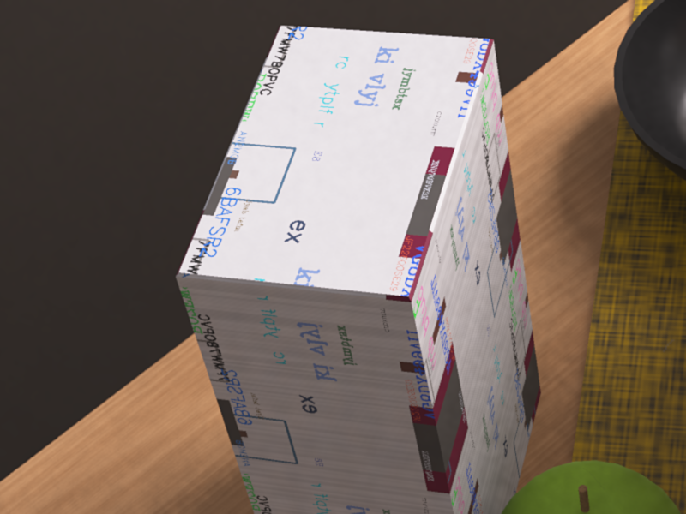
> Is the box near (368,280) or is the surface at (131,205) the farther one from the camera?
My answer is the surface at (131,205).
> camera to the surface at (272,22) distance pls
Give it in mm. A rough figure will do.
Roughly 1007 mm.
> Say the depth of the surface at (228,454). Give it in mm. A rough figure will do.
Roughly 672 mm.
